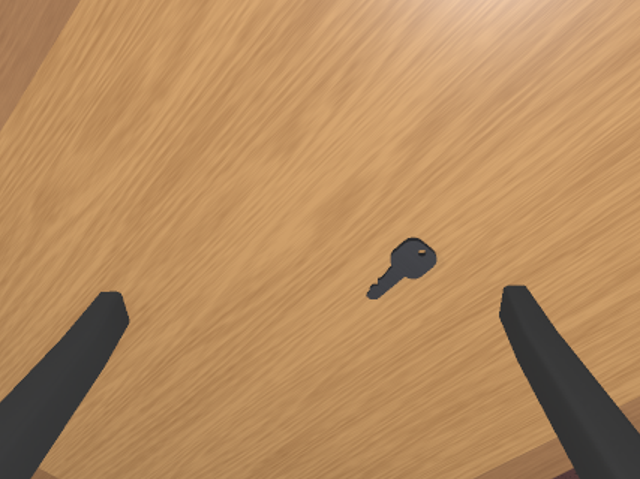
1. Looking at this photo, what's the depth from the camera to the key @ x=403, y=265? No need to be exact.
The z-distance from the camera to the key @ x=403, y=265 is 248 mm.
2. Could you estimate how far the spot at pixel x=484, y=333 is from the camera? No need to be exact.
In this image, the depth of the spot at pixel x=484, y=333 is roughly 269 mm.
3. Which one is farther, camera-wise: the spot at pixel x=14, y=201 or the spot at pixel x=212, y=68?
Between the spot at pixel x=14, y=201 and the spot at pixel x=212, y=68, the more distant from the lens is the spot at pixel x=14, y=201.
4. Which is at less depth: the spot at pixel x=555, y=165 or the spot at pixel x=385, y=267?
Depth-wise, of the spot at pixel x=555, y=165 and the spot at pixel x=385, y=267, the nearer is the spot at pixel x=555, y=165.
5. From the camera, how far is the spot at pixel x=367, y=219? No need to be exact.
The z-distance from the camera to the spot at pixel x=367, y=219 is 241 mm.
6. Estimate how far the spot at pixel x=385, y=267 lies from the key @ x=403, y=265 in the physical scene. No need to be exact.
The distance separating the key @ x=403, y=265 and the spot at pixel x=385, y=267 is roughly 10 mm.
